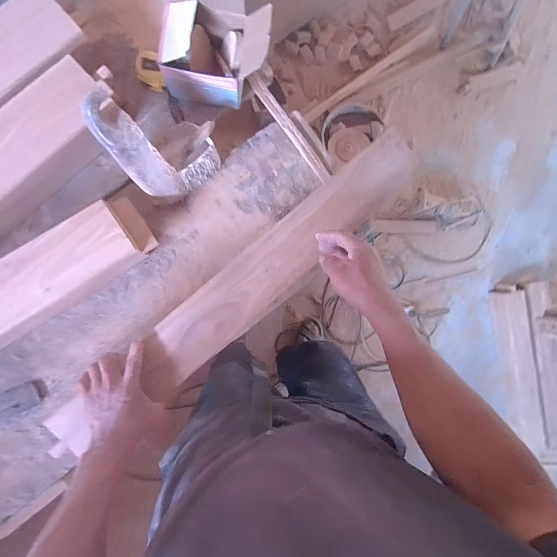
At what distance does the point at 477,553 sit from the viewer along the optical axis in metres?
0.23

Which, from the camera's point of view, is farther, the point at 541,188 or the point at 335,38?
the point at 541,188

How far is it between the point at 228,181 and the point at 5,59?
15.62 inches

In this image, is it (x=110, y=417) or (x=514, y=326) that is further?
(x=514, y=326)

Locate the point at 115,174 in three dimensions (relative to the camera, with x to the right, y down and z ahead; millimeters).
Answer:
(-310, -198, 629)

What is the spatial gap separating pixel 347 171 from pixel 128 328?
49.7cm

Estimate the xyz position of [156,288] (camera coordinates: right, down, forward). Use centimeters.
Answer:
(-23.7, 1.9, 64.2)

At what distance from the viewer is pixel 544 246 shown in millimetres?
1603

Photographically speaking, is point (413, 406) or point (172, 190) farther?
point (172, 190)

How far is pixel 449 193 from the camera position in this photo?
150.4 cm

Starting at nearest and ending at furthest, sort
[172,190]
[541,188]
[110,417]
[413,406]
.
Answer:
[413,406], [110,417], [172,190], [541,188]

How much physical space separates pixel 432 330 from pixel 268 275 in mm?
1228

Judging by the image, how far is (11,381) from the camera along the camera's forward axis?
23.81 inches

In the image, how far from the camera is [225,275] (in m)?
0.56

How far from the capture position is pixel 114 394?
49.1cm

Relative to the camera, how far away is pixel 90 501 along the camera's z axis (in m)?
0.41

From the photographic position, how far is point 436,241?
153.8cm

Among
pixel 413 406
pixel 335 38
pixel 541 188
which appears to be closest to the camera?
pixel 413 406

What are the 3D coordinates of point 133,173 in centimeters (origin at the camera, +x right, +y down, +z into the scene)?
(-23.0, -16.7, 52.5)

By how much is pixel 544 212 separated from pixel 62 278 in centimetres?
192.4

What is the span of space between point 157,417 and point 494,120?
1.77 m

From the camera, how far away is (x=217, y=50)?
2.052ft

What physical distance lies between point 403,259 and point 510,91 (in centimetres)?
88.9
